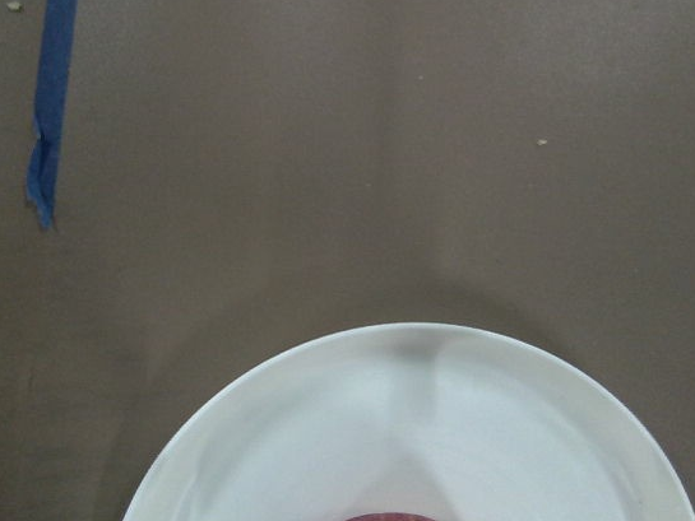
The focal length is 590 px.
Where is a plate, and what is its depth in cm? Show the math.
Pixel: (254, 461)
Endpoints: (168, 442), (656, 442)
Size in pixels = 656 - 168 = 488 px
Real size: about 14.5 cm
Depth = focal length * real size / size in pixels = 590 * 14.5 / 488 = 17.5 cm
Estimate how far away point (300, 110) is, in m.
0.193
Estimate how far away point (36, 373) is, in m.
0.192
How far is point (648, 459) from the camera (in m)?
0.181
